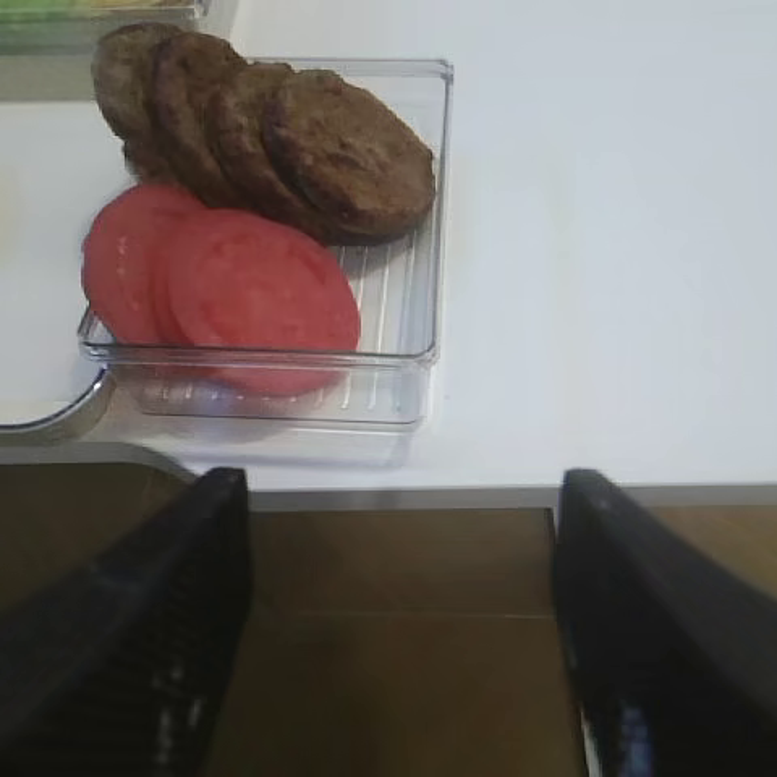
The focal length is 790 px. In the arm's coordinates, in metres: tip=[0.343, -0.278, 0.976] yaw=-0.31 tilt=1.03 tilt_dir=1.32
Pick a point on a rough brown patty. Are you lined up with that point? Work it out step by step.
Rough brown patty: pixel (339, 144)
Spot straight below the gripper: (450, 750)
Offset right in the image ~ -0.042 m
Offset up in the image ~ 0.251 m
Image right, in the arm's axes = (cos(yaw), sin(yaw)) = (cos(-0.31), sin(-0.31)) = (0.952, -0.305)
Image up, in the arm's axes = (-sin(yaw), cos(yaw)) = (0.305, 0.952)
Move = offset right * image right + offset up * image up = -0.042 * (0.952, -0.305) + 0.251 * (0.305, 0.952) = (0.037, 0.252) m
New position = tip + move = (0.343, -0.278) + (0.037, 0.252) = (0.380, -0.026) m
Length of the move = sqrt(0.037**2 + 0.252**2) = 0.255 m
Lined up (within 0.02 m)? 0.255 >= 0.02, so no
